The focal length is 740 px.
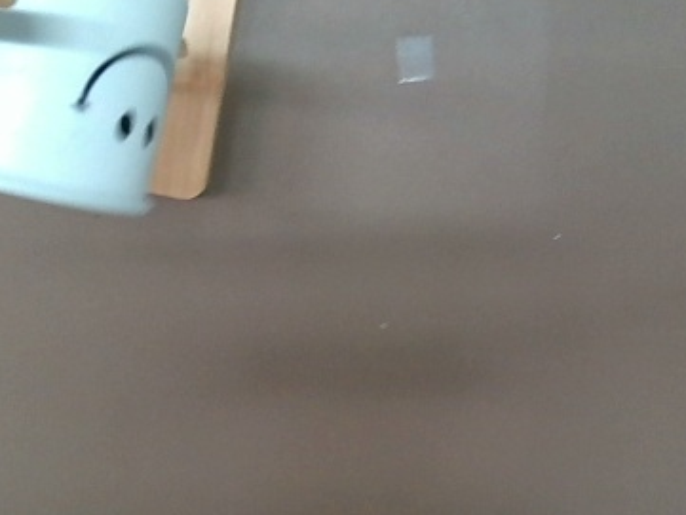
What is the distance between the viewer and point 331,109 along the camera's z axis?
51.3cm

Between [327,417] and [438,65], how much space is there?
10.56 inches

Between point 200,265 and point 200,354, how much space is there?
0.067 m

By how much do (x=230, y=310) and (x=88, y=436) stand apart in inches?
5.81

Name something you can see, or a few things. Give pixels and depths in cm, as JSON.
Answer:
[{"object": "cup", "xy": [31, 59], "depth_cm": 23.5}]

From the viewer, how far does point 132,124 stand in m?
0.261

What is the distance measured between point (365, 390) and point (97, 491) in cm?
22.0

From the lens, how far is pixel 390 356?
54.5cm

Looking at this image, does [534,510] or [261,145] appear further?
[534,510]

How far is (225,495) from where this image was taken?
56.9 cm

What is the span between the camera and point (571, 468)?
0.557 meters

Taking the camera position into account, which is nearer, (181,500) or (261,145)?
(261,145)

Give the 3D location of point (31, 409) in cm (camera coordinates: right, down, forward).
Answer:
(-23.2, 11.4, 56.1)

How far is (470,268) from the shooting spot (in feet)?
1.742

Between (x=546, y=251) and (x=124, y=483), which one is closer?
(x=546, y=251)

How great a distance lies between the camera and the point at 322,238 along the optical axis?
530mm

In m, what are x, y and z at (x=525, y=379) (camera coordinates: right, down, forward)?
(0.137, 0.092, 0.545)

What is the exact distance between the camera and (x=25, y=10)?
232 mm
